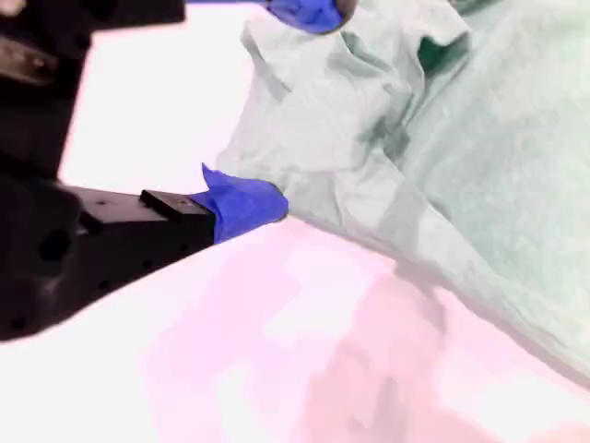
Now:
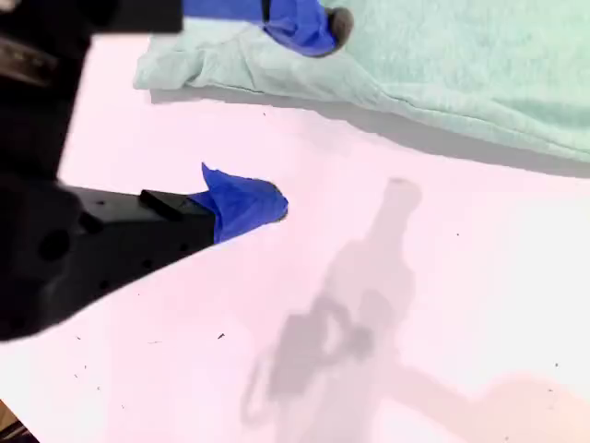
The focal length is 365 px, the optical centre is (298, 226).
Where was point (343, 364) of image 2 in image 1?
out of view
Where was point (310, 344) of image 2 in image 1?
out of view
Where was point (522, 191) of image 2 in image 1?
out of view
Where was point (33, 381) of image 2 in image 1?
out of view
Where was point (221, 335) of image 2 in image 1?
out of view
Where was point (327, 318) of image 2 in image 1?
out of view
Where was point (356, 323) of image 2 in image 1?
out of view
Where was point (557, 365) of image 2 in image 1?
out of view
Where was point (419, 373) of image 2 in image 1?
out of view
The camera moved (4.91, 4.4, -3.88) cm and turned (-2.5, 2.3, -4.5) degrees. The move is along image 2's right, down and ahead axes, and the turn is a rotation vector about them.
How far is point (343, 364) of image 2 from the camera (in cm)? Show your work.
Match in image 1: out of view, so can't triangulate
Estimated depth ≈ 17.3 cm
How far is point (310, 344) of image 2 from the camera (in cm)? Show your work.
Match in image 1: out of view, so can't triangulate
Estimated depth ≈ 18.1 cm
